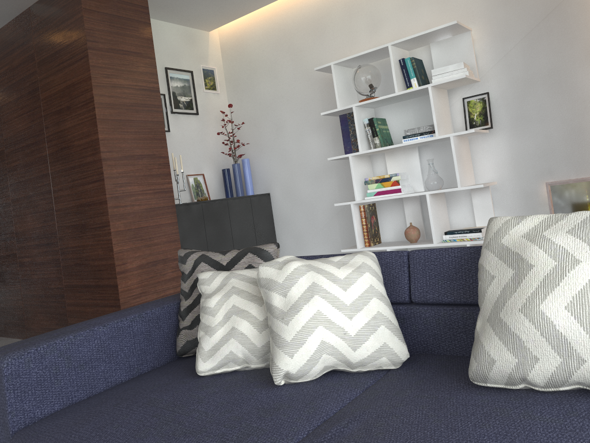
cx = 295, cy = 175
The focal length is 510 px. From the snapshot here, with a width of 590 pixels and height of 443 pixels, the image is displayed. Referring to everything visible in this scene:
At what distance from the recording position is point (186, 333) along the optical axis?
1839mm

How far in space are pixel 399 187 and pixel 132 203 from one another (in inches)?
74.0

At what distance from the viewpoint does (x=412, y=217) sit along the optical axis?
3853 mm

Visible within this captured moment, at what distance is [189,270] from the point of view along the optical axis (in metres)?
1.95

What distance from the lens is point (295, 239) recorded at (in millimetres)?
4598

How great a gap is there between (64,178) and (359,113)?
2.21 metres

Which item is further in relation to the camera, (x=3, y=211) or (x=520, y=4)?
(x=3, y=211)

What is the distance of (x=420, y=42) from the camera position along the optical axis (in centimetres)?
363

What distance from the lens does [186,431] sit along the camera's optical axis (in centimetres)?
121

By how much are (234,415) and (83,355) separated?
0.63 meters

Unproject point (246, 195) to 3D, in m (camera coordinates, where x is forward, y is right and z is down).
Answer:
(4.48, -0.42, 0.17)

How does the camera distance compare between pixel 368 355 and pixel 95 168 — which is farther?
pixel 95 168

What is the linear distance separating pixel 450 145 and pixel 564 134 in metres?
0.74

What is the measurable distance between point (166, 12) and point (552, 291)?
3.97 metres

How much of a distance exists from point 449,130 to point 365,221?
0.91 metres

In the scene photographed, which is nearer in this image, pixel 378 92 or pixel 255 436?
pixel 255 436

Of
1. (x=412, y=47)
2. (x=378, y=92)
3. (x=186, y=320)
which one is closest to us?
(x=186, y=320)

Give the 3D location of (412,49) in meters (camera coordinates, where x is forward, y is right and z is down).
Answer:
(3.79, 0.87, -0.94)

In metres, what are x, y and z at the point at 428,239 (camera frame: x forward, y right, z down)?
(3.80, 1.00, 0.47)

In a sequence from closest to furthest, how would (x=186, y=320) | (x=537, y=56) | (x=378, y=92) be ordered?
(x=186, y=320) → (x=537, y=56) → (x=378, y=92)

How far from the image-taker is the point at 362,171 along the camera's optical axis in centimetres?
394

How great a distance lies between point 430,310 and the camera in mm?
1541

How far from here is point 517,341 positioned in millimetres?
1141
